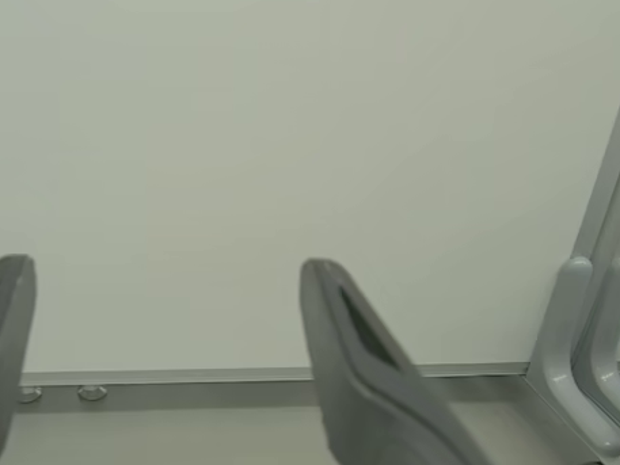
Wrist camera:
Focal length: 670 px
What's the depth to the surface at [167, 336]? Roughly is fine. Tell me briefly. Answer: Somewhere near 761 millimetres.
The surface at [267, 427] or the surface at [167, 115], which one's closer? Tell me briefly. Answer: Closer: the surface at [167, 115]
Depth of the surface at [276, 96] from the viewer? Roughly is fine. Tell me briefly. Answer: Its depth is about 677 millimetres.
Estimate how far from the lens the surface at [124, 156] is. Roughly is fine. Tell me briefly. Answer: Roughly 653 millimetres.
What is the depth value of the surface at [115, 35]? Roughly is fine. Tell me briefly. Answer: 603 millimetres from the camera.
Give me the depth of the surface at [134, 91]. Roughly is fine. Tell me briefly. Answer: 629 millimetres, roughly.
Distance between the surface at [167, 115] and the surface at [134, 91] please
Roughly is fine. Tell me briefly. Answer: Best guess: 41 millimetres.
